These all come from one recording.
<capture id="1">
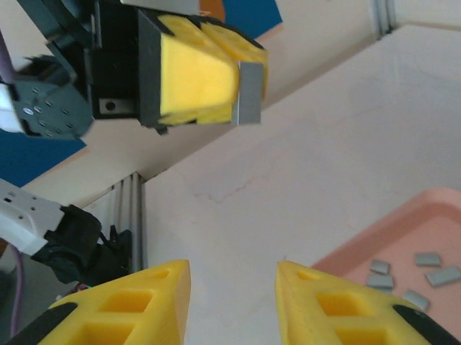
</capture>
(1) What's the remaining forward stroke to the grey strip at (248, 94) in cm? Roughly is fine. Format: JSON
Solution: {"result_cm": 5}
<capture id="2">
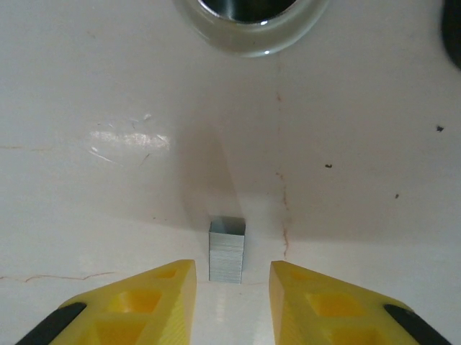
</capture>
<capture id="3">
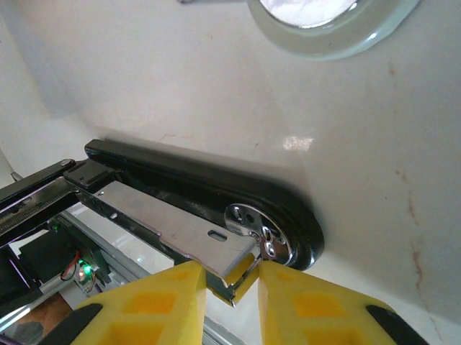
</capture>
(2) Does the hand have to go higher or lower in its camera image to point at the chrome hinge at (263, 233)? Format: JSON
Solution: {"result": "up"}
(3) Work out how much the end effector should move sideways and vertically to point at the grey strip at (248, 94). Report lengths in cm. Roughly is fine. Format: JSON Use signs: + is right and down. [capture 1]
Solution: {"right_cm": 1, "down_cm": -5}
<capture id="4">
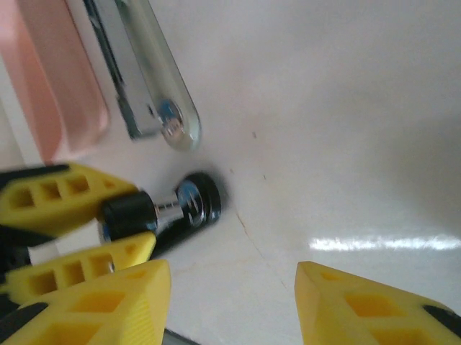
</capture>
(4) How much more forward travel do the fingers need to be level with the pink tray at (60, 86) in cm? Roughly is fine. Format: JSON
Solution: {"result_cm": 18}
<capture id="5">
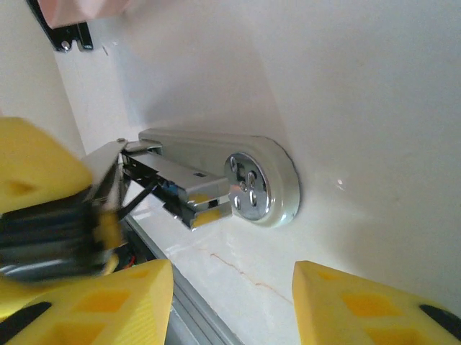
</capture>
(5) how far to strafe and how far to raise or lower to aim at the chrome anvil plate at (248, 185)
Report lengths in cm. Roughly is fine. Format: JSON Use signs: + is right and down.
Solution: {"right_cm": 1, "down_cm": -2}
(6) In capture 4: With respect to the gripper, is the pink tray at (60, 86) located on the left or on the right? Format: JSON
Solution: {"result": "left"}
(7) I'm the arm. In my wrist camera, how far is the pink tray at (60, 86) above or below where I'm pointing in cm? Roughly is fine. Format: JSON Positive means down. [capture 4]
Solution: {"down_cm": -3}
